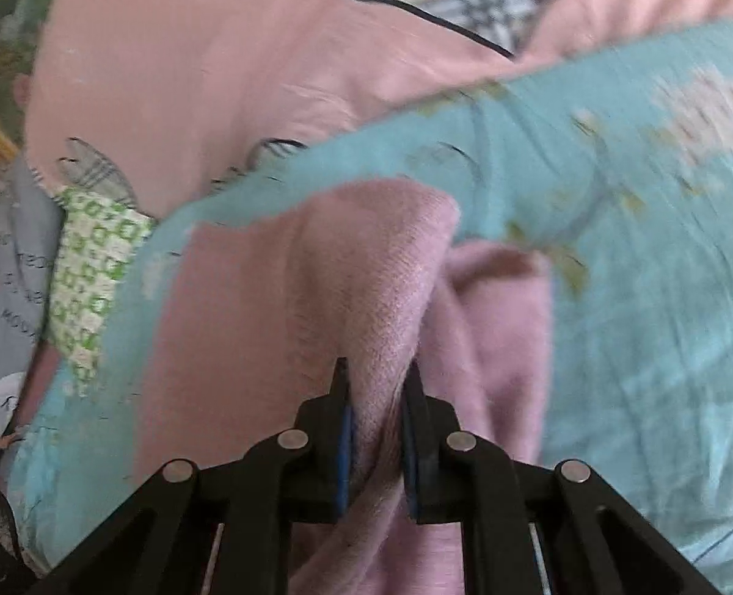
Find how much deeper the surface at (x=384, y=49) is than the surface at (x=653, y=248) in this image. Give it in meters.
0.116
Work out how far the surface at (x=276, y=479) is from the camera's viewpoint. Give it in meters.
0.068
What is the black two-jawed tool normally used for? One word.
Gripping
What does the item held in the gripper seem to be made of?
Soft pink fabric
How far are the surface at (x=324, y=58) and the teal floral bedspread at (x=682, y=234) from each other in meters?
0.270
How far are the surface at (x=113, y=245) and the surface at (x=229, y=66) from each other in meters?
0.400
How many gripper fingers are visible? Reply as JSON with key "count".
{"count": 2}
